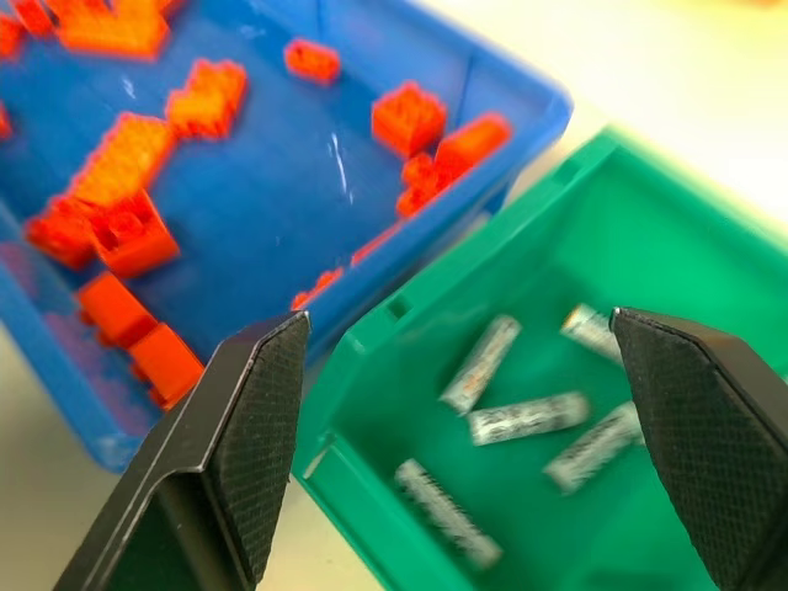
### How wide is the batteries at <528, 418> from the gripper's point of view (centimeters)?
~1.4 cm.

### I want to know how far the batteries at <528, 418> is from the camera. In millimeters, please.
~203 mm.

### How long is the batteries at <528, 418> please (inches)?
~2.1 in.

